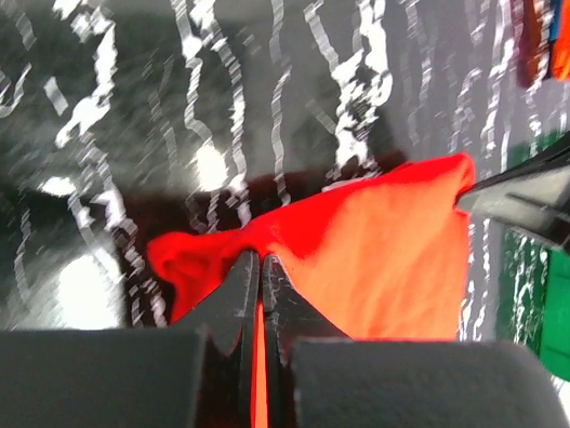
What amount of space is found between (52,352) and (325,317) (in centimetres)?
6.5

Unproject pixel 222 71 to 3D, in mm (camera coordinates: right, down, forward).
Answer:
(-30, -68, 199)

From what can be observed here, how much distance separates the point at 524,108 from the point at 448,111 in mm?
178

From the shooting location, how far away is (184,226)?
198 mm

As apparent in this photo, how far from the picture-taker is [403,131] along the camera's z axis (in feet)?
1.030

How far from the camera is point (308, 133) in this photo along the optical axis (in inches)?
9.68

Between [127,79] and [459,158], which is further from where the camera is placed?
[459,158]

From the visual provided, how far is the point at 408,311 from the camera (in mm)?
296

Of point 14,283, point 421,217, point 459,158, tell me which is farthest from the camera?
point 459,158

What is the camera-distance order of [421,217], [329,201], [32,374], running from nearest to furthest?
[32,374]
[329,201]
[421,217]

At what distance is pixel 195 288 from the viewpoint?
0.607 feet

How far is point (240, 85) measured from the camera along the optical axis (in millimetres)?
208

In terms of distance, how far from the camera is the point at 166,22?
0.577 feet

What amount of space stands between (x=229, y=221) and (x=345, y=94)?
4.42 inches

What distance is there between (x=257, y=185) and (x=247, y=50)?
68 mm

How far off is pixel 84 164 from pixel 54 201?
0.018m

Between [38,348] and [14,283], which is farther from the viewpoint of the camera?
[14,283]

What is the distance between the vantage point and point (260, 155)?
223 mm

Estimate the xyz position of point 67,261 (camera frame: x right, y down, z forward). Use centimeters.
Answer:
(-8.7, 1.9, 16.4)

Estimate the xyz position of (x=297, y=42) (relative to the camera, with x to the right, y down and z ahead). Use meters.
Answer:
(0.007, -0.094, 0.229)

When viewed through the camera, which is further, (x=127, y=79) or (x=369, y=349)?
(x=127, y=79)

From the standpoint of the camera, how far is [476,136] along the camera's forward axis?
0.401 meters

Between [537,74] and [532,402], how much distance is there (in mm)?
556
